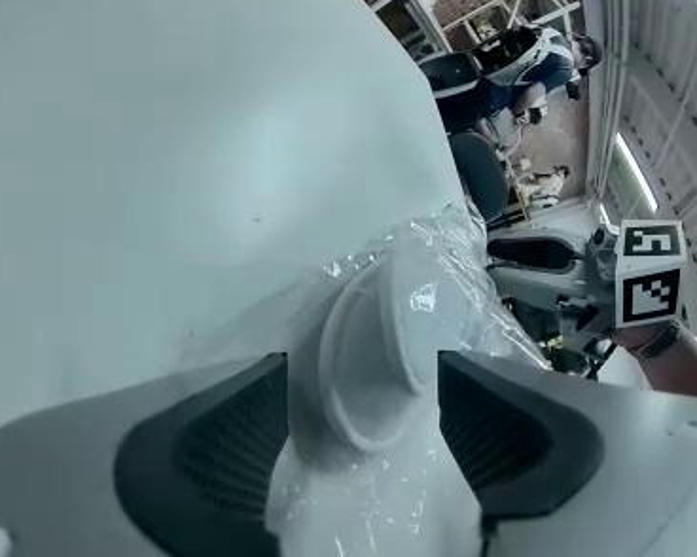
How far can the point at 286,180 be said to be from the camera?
0.147m

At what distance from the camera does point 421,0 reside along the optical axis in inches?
58.59

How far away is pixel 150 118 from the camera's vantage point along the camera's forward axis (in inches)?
3.61

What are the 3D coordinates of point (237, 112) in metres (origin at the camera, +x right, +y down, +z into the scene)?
(-0.059, -0.083, 0.127)

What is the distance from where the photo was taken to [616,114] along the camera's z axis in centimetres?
259.1

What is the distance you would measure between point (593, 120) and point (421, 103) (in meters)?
5.195

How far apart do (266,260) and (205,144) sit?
5.9 cm

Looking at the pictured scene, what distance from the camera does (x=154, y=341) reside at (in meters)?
0.086

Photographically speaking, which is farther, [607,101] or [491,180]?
[607,101]

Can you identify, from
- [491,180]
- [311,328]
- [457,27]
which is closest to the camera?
[311,328]

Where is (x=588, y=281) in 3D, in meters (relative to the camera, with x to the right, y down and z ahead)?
(0.226, 0.013, 0.226)

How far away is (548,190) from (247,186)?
4516 millimetres

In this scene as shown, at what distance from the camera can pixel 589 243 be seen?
242 millimetres

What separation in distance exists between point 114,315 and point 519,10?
3.558 meters

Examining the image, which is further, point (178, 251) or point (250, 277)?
point (250, 277)

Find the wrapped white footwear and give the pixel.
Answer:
(372, 347)

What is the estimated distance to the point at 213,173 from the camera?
11.3 centimetres

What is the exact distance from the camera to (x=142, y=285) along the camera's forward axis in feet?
0.280
